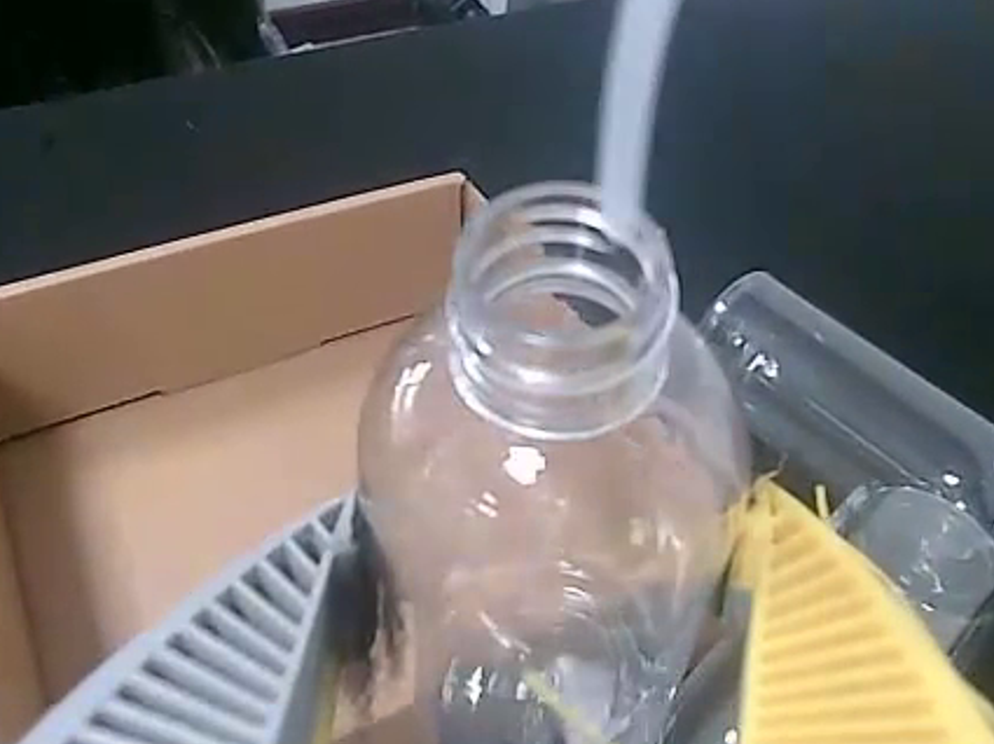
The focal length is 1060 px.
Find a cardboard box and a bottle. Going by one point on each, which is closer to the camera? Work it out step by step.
Cardboard box: pixel (143, 410), depth ≈ 33.4 cm
Bottle: pixel (555, 448), depth ≈ 10.4 cm
Compare the depths: 10.4 < 33.4
Answer: bottle
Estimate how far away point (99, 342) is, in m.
0.312
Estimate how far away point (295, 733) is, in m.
0.095
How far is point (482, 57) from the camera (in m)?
0.515
